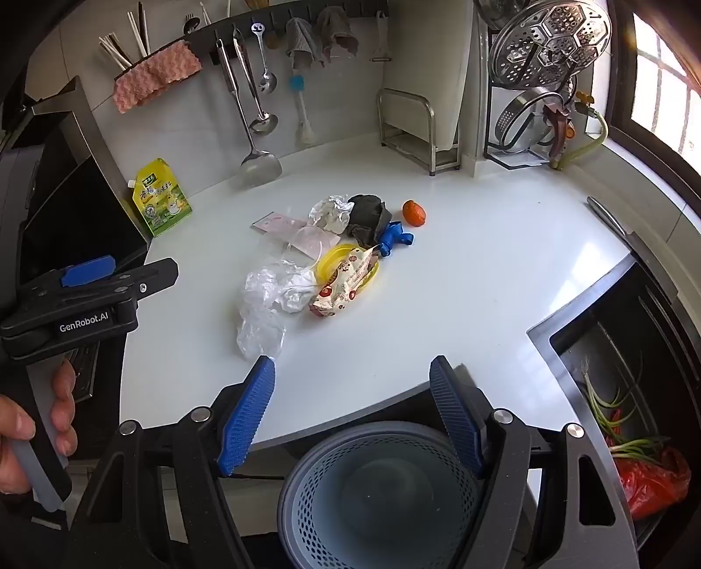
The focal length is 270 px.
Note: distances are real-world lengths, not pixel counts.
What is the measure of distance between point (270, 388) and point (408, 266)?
11.54 inches

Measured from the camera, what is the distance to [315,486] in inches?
12.77

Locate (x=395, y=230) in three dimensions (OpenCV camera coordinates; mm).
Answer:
(64, -97, 379)

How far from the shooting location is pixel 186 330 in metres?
0.356

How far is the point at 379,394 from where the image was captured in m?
0.270

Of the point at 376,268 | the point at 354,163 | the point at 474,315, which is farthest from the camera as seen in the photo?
the point at 354,163

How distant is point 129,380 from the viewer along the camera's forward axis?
0.313 m

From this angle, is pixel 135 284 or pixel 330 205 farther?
pixel 330 205

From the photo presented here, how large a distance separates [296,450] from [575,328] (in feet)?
1.307

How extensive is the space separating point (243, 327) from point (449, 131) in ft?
1.571

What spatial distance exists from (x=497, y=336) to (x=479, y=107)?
0.435 meters

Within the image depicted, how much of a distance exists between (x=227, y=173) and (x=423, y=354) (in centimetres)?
61.3

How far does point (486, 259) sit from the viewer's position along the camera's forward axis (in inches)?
14.07

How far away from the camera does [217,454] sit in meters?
0.063

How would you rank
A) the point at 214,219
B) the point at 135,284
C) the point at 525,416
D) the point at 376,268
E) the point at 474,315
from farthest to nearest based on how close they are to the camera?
1. the point at 214,219
2. the point at 376,268
3. the point at 474,315
4. the point at 525,416
5. the point at 135,284

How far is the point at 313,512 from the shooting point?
0.310 metres

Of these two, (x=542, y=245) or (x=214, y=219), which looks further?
(x=214, y=219)

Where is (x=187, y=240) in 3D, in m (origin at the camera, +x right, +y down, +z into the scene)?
(-0.363, -0.126, 0.509)

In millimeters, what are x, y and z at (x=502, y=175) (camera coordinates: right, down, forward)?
(345, -279, 499)

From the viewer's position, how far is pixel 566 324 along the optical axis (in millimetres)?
273

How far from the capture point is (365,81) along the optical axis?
506 mm

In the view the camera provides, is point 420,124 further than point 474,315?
Yes

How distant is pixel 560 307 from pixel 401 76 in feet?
1.814
